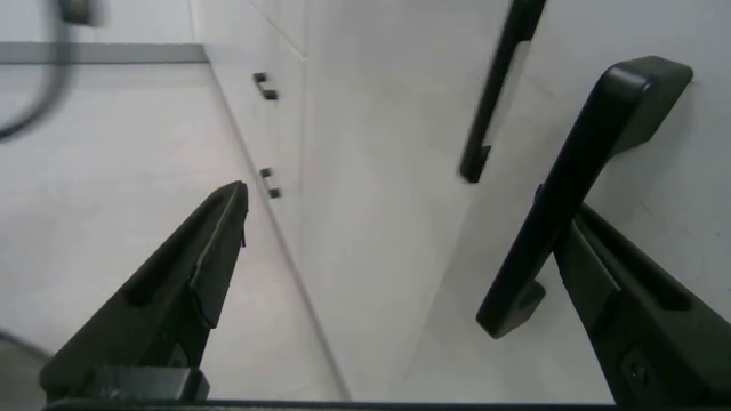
Checking: how far is the point at (197, 133) from my camera right now (millimeters)? Reply in plain English.
It's about 1332 mm away.
distance the point at (110, 168) and the point at (197, 133)
Report lengths in millimeters. Reply in plain English.
I get 312 mm.
i need the depth for the point at (619, 282)
Report lengths in millimeters. Reply in plain English.
Roughly 87 mm.
What's the distance from my viewpoint to the point at (40, 259) (millimeters)? Reply in plain English.
That's 825 mm.
Which one is farther, camera-wise: the point at (110, 168) or the point at (467, 97)? Reply in plain English.
The point at (110, 168) is further away.
